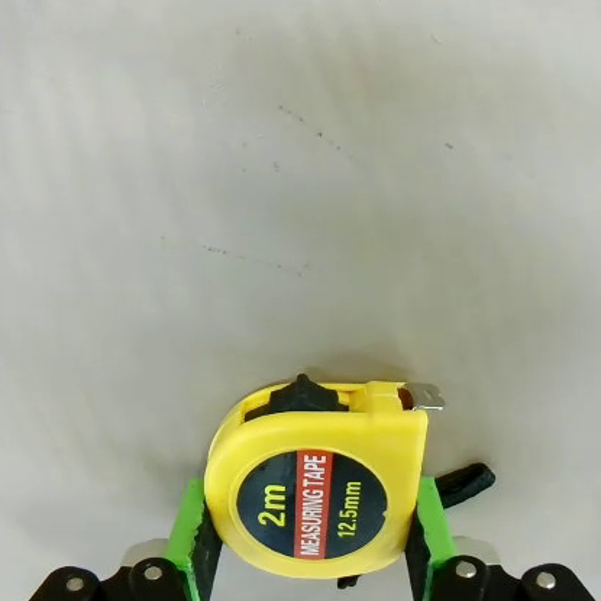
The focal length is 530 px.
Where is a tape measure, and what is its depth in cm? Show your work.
Pixel: (313, 469)
Endpoints: (206, 469), (417, 485)
Size in pixels = sqrt((417 - 206)^2 + (485 - 469)^2) = 212 px
Actual size ≈ 5.0 cm
Distance from the camera = focal length * actual size / size in pixels = 530 * 5.0 / 212 = 12.5 cm
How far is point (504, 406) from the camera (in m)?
0.14
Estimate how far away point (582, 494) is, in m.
0.15
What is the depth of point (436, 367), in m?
0.14
